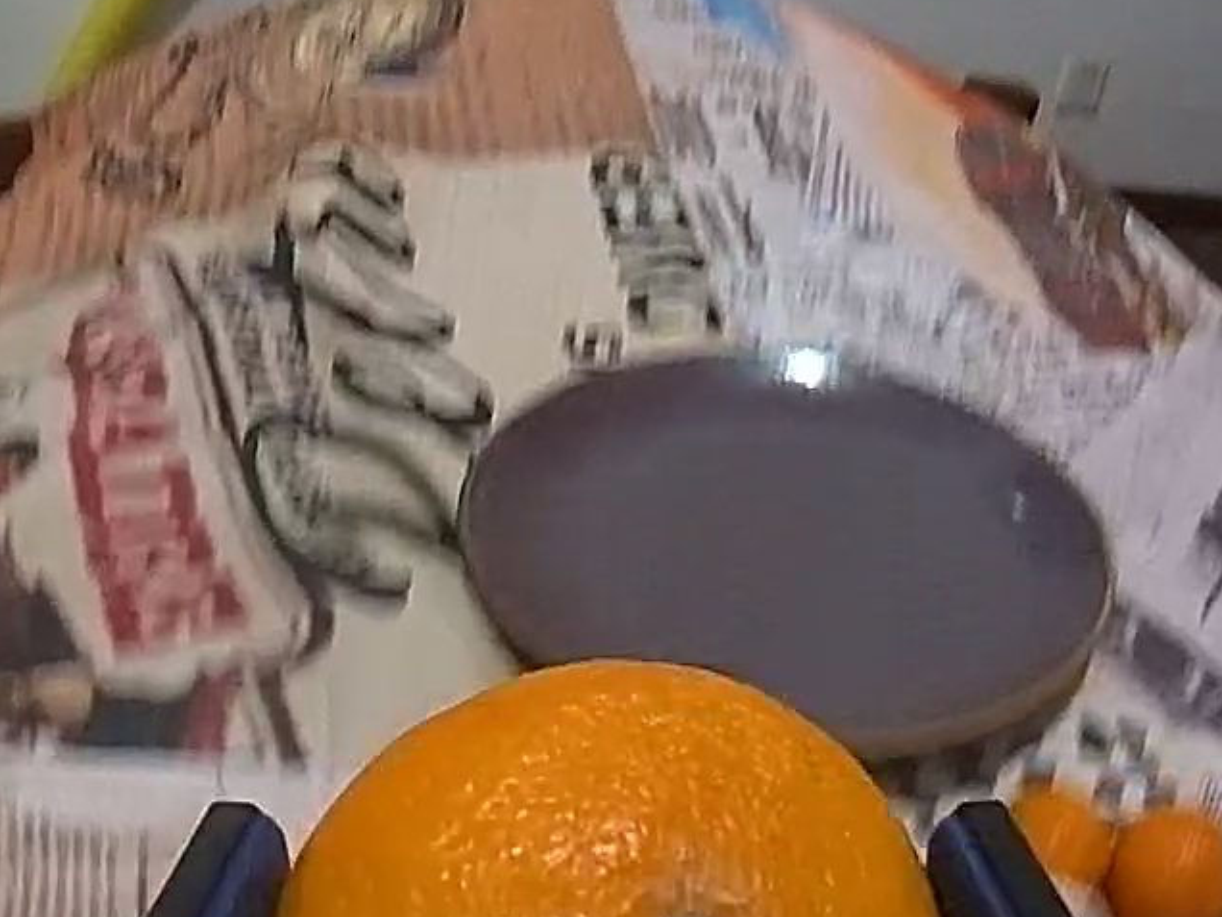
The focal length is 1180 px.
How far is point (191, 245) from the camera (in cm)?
49.2
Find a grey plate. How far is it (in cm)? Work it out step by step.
Pixel: (798, 523)
Endpoints: (482, 453), (1098, 626)
Apparent size = √((1098 − 482)² + (626 − 453)²) = 640 px
Real size ≈ 19.2 cm
Distance from the camera = focal length × real size ÷ apparent size = 1180 × 19.2 ÷ 640 = 35.4 cm
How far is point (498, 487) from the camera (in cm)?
35.7
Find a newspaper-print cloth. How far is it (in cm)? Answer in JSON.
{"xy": [104, 550], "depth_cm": 31.3}
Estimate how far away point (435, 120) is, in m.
0.537
